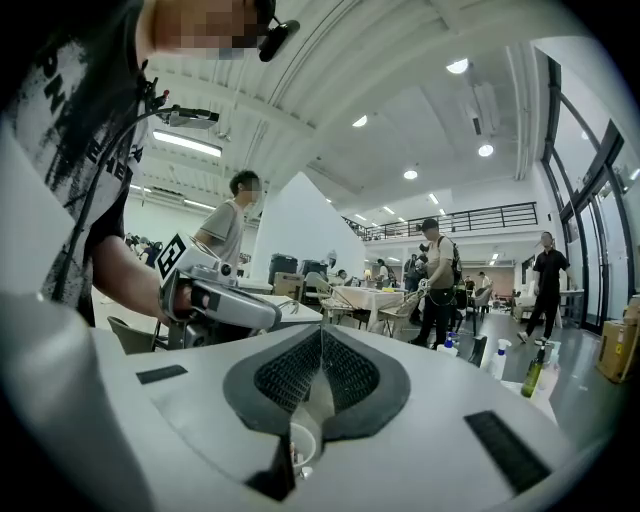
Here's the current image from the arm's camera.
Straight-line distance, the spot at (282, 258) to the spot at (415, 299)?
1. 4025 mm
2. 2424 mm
2
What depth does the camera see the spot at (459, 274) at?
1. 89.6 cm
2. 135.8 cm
2
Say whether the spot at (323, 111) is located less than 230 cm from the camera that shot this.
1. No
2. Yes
2
